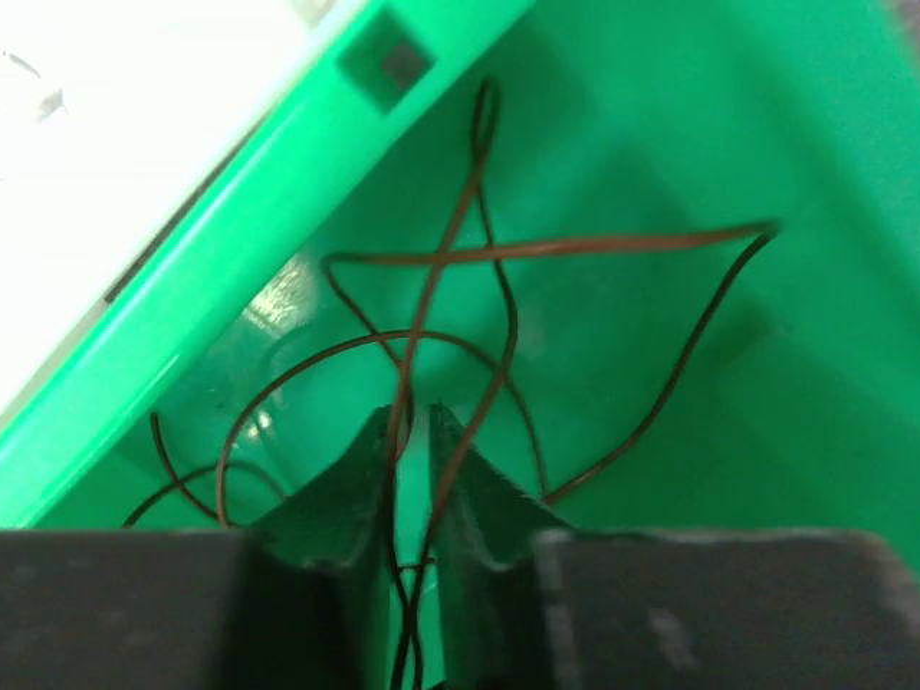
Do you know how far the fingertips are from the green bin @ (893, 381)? 93 mm
